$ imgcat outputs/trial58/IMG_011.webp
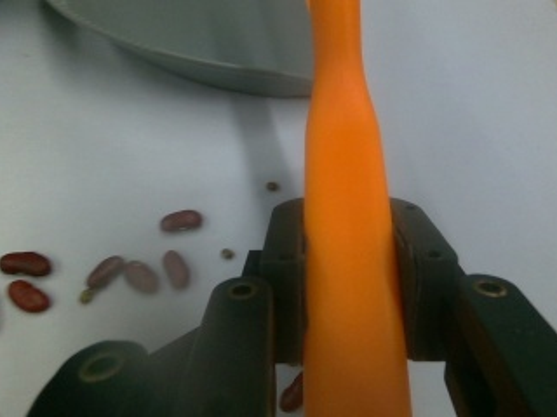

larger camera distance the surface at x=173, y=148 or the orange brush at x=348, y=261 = the surface at x=173, y=148
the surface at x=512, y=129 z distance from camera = 19.6 cm
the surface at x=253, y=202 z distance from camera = 16.6 cm
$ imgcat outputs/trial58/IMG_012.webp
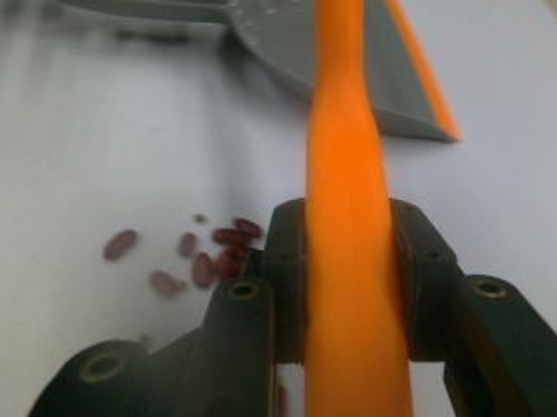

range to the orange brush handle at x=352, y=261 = 8.0 cm
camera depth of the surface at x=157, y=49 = 26.0 cm
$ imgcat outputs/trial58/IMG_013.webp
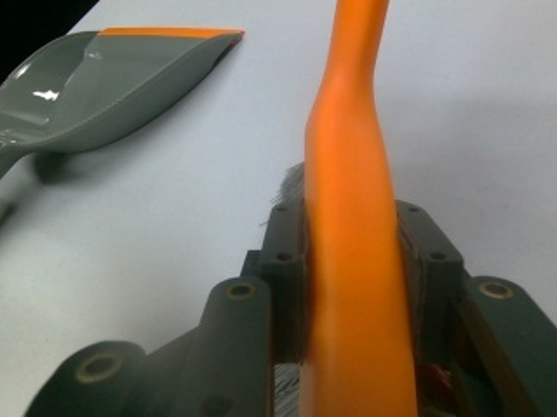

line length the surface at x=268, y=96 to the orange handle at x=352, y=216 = 15.6 cm
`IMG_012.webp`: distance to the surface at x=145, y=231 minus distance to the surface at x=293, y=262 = 11.2 cm
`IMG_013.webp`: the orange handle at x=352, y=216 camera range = 8.3 cm
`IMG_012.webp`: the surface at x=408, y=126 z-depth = 22.9 cm
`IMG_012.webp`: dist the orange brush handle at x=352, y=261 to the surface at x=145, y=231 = 13.3 cm
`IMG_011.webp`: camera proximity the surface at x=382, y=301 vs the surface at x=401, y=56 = the surface at x=382, y=301
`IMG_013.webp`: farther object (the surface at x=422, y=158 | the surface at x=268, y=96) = the surface at x=268, y=96
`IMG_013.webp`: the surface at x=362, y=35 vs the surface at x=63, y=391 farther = the surface at x=362, y=35
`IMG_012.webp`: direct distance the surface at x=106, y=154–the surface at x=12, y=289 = 7.9 cm
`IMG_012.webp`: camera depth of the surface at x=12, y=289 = 16.7 cm
